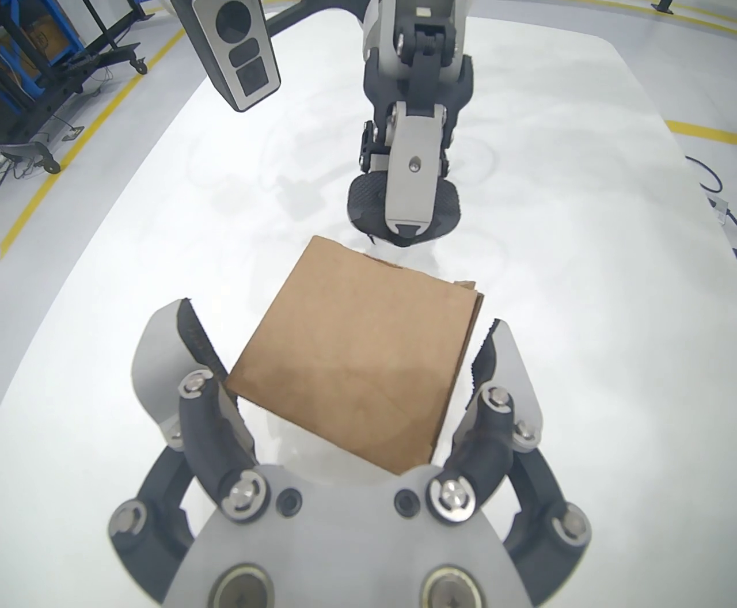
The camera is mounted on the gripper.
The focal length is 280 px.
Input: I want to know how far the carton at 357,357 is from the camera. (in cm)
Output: 10.5
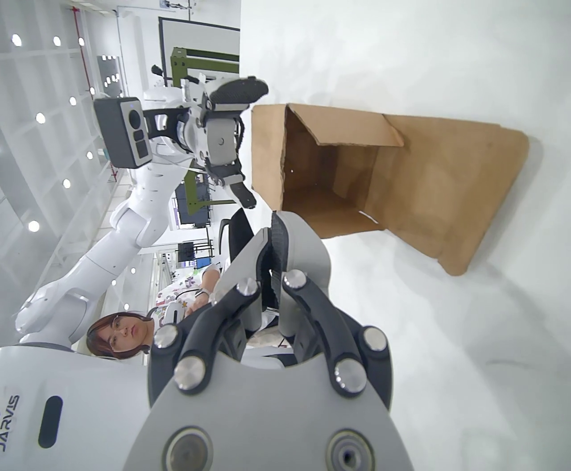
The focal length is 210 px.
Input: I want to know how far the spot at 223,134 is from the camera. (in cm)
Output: 24.9
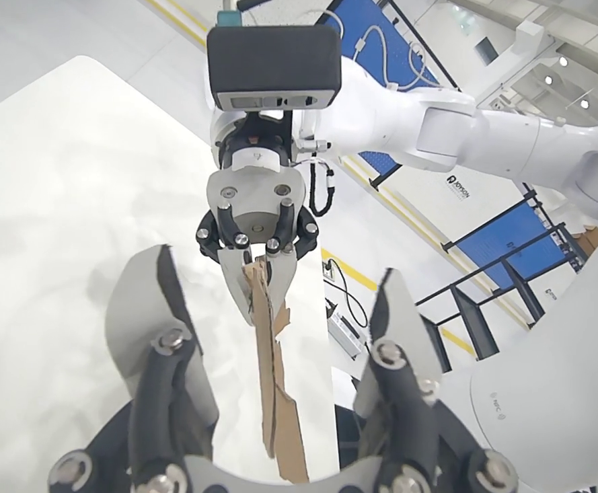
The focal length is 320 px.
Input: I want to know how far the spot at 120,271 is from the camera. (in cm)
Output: 37.3
